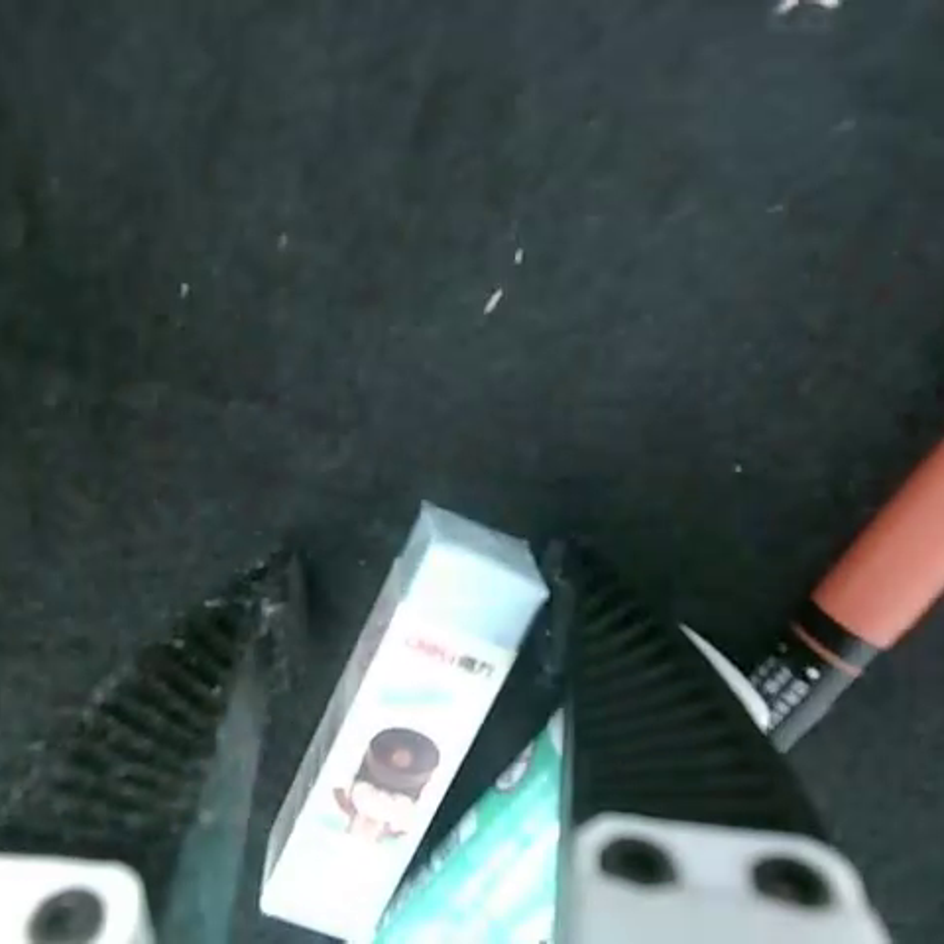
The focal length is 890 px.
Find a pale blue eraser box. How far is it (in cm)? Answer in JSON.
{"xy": [392, 728], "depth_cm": 12.5}
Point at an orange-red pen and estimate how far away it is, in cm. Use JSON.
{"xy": [919, 520], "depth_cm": 12.0}
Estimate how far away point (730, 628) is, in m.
0.131
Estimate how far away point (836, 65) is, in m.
0.101
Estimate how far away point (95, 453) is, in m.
0.118
